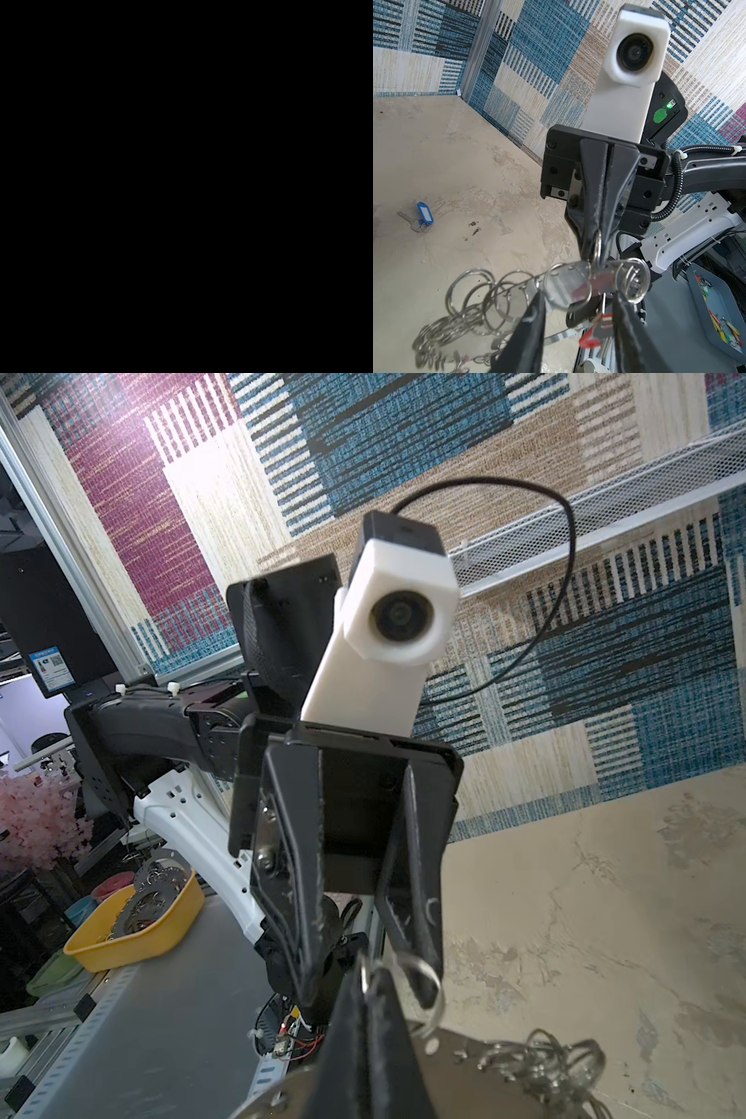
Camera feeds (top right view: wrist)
### With 20 cm more along my pointing direction, would I still be short of the blue-tagged key at <423, 215>? Answer yes or no.
yes

### The blue-tagged key at <423, 215>: left or right of the hand? Tell me briefly.
Easy: left.

